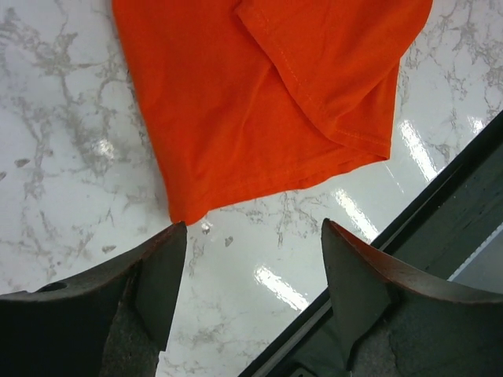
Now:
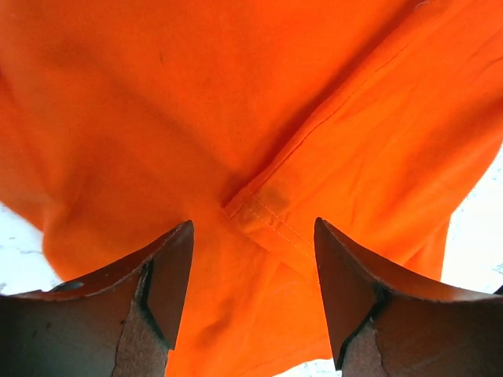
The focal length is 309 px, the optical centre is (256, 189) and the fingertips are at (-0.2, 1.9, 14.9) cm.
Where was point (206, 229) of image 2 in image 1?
[219, 21]
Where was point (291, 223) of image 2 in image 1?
[280, 33]
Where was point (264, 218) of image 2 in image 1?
[260, 20]
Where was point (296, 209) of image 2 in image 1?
[283, 22]
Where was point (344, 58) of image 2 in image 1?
out of view
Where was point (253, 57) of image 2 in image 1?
out of view
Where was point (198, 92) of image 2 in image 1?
out of view
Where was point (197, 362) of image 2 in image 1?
[205, 134]
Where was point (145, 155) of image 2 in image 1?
out of view
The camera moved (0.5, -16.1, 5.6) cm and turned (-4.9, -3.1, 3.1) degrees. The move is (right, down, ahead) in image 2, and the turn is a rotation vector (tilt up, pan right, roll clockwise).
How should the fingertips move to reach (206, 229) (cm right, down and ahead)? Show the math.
Match in image 1: (219, 21)
Lens distortion: small
Corrected for the turn = (219, 21) rotated by (4.9, 3.1, -3.1) degrees = (224, -12)
Disparity in y = -12 - 229 = -241 px
Pixels from centre = -12 - 189 = -201 px
Depth = (focal length · move down - pixels from centre · move ahead) / disparity = (309 · (-16.1) - (-201) · 5.6) / (-241) = (-4974.9 - (-1125.6)) / (-241) = -3849.3 / (-241) = 16.0 cm
Right of the camera = (x - centre x) · depth / focal length = (206 - 256) · 16.0 / 309 = -2.6 cm
Down from the camera = (y - centre y) · depth / focal length = (229 - 189) · 16.0 / 309 = 2.1 cm
From the fingertips = (right, down, depth) - fingertips = (-2.6, 2.1, 16.0) - (-0.2, 1.9, 14.9) = (-2.4, 0.2, 1.1) cm
Would closing now pinch that exact spot? maybe
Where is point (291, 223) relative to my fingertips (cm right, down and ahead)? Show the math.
Match in image 1: (280, 33)
Lens distortion: small
Corrected for the turn = (280, 33) rotated by (4.9, 3.1, -3.1) degrees = (289, -4)
Disparity in y = -4 - 223 = -227 px
Pixels from centre = -4 - 189 = -193 px
Depth = (focal length · move down - pixels from centre · move ahead) / disparity = (309 · (-16.1) - (-193) · 5.6) / (-227) = (-4974.9 - (-1080.8)) / (-227) = -3894.1 / (-227) = 17.2 cm
Right of the camera = (x - centre x) · depth / focal length = (291 - 256) · 17.2 / 309 = 1.9 cm
Down from the camera = (y - centre y) · depth / focal length = (223 - 189) · 17.2 / 309 = 1.9 cm
From the fingertips = (right, down, depth) - fingertips = (1.9, 1.9, 17.2) - (-0.2, 1.9, 14.9) = (2.1, 0.0, 2.3) cm
Would closing now pinch that exact spot? maybe
